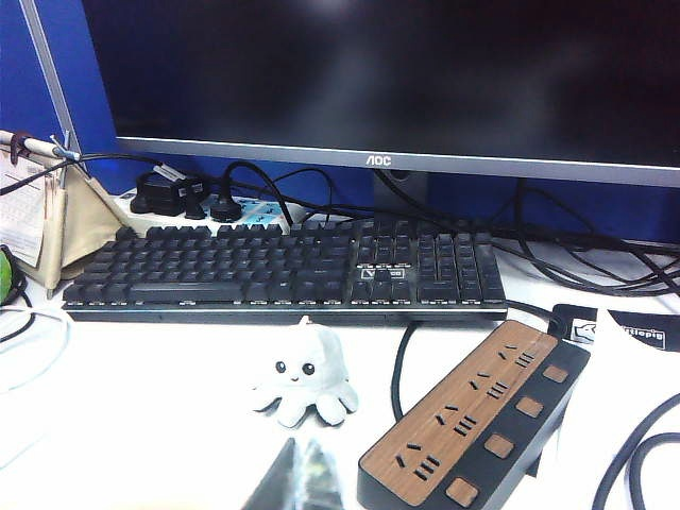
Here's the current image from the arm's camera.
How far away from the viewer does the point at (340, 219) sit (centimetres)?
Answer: 64.6 centimetres
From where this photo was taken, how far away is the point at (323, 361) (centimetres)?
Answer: 34.8 centimetres
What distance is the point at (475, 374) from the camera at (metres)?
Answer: 0.349 metres
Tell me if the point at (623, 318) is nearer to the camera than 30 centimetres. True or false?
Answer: False
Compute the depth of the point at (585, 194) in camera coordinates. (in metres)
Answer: 0.571 metres
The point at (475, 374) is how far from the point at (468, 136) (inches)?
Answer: 8.1 inches
